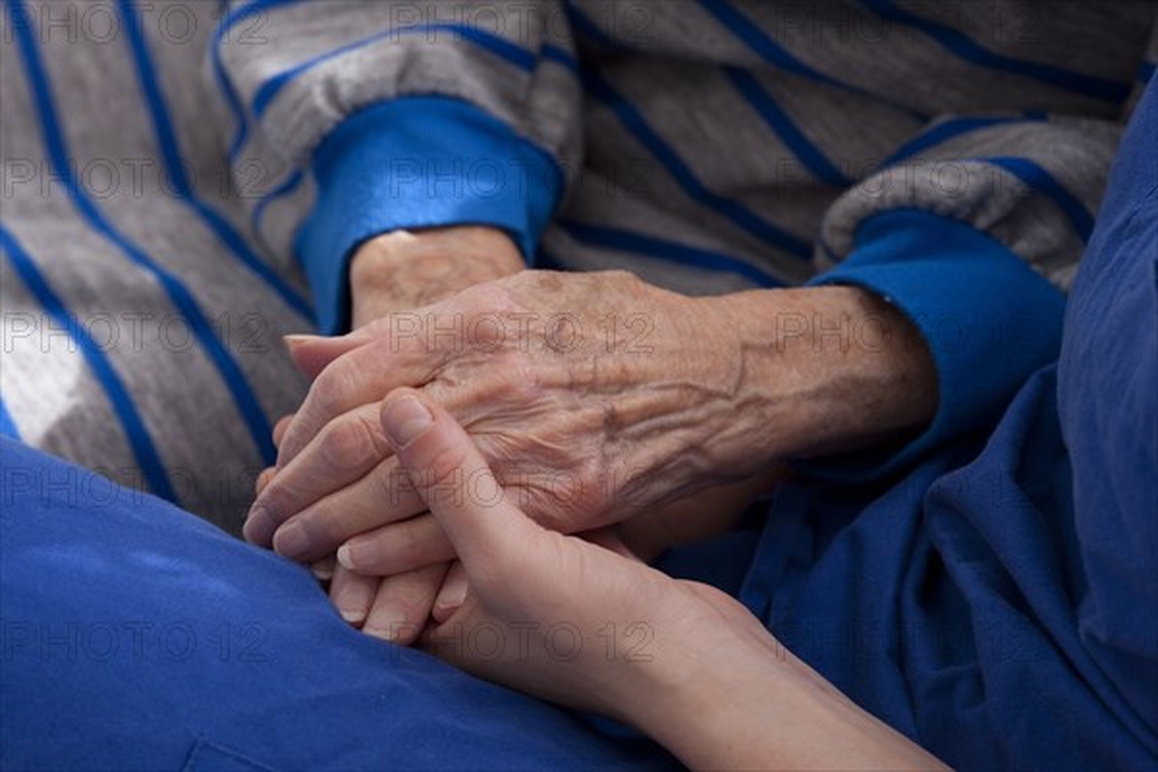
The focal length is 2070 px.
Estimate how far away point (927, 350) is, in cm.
69.5
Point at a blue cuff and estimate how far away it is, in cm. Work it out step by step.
Pixel: (952, 321)
Edge pixels: (935, 446), (962, 222)
Apparent size = sqrt((962 - 935)^2 + (446 - 222)^2) = 226 px
Physical size: about 7.5 cm
Depth = focal length * physical size / apparent size = 2070 * 7.5 / 226 = 68.7 cm
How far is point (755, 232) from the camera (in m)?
0.806
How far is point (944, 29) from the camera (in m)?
0.756
